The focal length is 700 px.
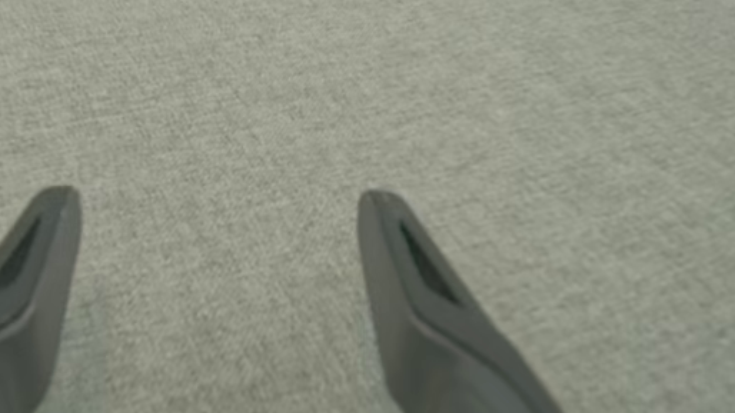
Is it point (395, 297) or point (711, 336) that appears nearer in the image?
point (395, 297)

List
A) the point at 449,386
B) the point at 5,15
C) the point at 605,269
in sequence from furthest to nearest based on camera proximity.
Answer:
1. the point at 5,15
2. the point at 605,269
3. the point at 449,386

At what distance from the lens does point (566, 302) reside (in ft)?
0.429

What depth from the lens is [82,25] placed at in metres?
0.171

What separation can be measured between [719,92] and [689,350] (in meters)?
0.090

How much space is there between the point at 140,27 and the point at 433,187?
0.088 m

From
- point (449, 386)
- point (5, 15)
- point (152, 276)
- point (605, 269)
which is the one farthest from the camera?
point (5, 15)

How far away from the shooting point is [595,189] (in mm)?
155

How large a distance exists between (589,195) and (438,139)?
3.1 centimetres

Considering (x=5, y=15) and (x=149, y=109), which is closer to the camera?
(x=149, y=109)

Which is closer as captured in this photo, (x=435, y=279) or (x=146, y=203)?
(x=435, y=279)

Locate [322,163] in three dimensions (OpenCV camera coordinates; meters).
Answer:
(-0.009, -0.009, 0.145)

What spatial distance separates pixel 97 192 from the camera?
0.126 m

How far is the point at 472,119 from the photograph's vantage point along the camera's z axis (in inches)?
6.55

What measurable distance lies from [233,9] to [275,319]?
107mm

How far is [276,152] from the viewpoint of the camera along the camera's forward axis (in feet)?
0.475

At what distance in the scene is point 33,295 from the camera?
0.249ft

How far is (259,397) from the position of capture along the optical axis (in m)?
0.104

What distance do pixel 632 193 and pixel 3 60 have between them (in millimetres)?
142

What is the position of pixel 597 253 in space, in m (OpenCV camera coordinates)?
(0.041, 0.008, 0.141)

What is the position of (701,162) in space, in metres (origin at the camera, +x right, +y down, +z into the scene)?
(0.070, -0.010, 0.169)

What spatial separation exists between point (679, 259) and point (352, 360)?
0.226ft

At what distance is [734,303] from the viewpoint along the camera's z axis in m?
0.139
